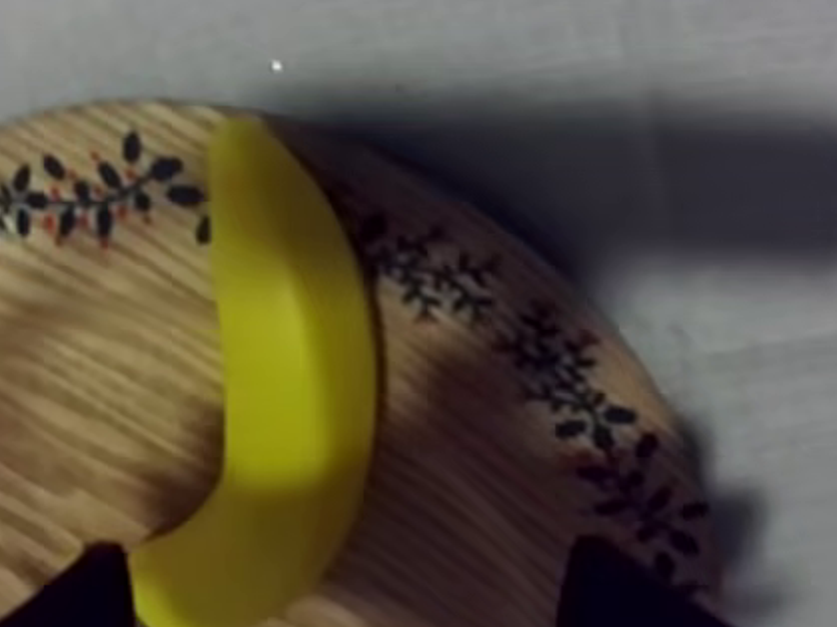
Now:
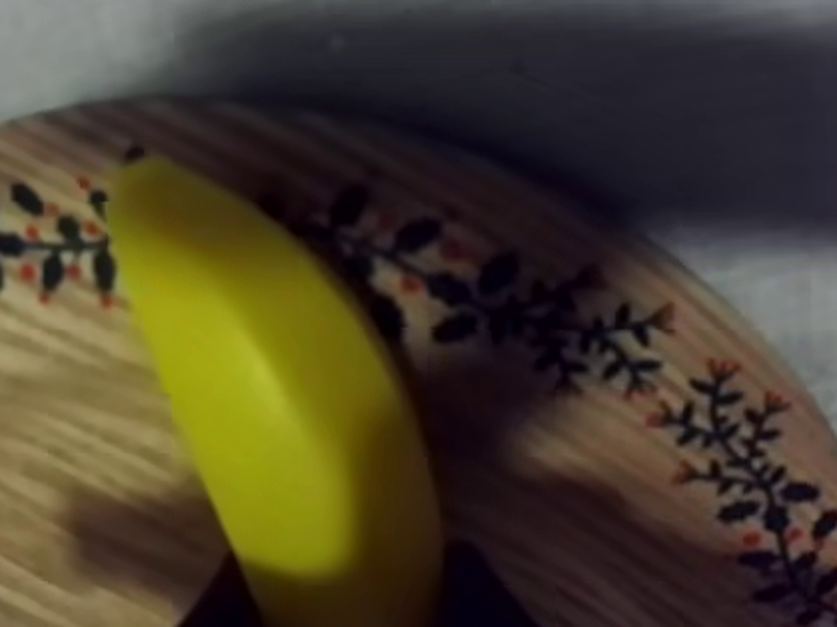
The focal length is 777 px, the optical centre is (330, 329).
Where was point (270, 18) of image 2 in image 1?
[232, 49]
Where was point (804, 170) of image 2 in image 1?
[617, 163]
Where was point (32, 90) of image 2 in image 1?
[62, 91]
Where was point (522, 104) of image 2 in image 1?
[403, 114]
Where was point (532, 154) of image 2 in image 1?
[409, 149]
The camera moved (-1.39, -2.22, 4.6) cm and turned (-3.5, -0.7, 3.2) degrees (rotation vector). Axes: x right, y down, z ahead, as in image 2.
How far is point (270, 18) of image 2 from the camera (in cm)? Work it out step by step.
In image 1: (232, 49)
Lens distortion: too large to triangulate
Depth ≈ 11.0 cm
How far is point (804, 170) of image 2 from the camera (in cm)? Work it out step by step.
In image 1: (617, 163)
Lens distortion: too large to triangulate
Depth ≈ 10.2 cm
